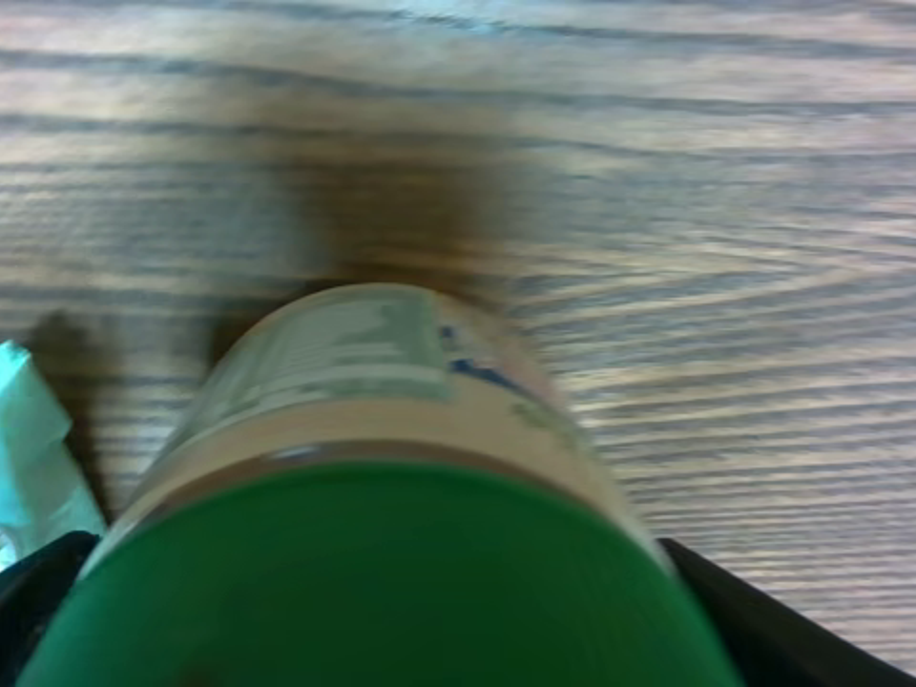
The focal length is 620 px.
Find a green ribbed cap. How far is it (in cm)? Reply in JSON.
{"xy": [357, 573], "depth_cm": 5.3}
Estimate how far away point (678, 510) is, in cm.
12.3
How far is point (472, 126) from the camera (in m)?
0.100
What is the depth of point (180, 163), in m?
0.102
